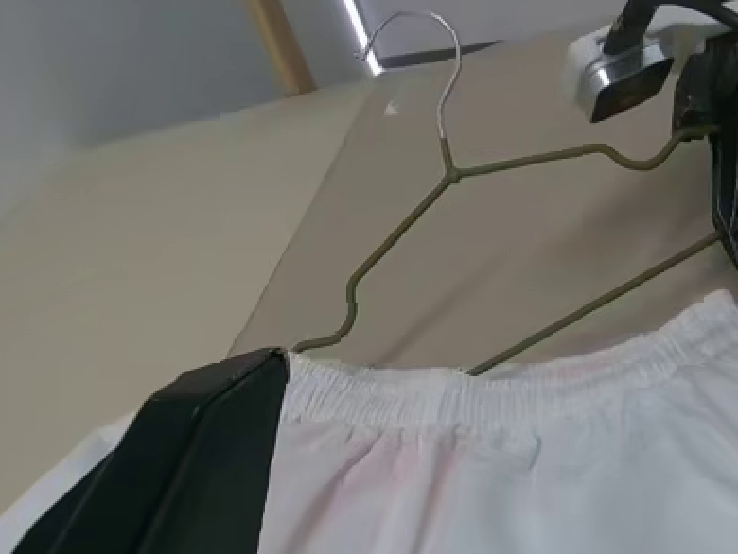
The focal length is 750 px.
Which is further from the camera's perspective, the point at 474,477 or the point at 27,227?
the point at 27,227

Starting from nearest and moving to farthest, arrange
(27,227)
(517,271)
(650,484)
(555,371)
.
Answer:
1. (650,484)
2. (555,371)
3. (517,271)
4. (27,227)

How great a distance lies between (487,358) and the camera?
1.164 feet

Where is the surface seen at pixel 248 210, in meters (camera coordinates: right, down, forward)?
(-0.091, -0.050, 0.601)

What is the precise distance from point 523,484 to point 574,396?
48 millimetres

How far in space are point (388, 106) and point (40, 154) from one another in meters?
0.397

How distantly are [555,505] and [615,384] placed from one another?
6.2 cm

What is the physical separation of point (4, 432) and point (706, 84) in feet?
1.401

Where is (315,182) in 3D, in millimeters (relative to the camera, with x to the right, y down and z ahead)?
(-41, -73, 602)

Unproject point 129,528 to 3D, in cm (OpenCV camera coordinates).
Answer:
(-2.0, 2.1, 6.4)

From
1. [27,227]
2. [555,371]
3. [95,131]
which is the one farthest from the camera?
[95,131]

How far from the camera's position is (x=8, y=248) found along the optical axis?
72.2 centimetres

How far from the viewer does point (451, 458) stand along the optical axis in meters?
0.297

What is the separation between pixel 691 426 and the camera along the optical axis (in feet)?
0.873

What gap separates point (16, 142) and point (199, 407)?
827 mm

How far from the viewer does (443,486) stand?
0.287m

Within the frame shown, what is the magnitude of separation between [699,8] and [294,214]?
0.324 meters

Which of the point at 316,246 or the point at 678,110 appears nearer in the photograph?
the point at 678,110

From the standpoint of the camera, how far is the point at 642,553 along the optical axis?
236 mm

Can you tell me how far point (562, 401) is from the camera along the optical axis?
0.302 metres

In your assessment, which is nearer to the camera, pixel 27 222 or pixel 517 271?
pixel 517 271

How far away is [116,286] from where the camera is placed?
1.867 ft

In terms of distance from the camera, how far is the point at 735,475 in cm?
24.4
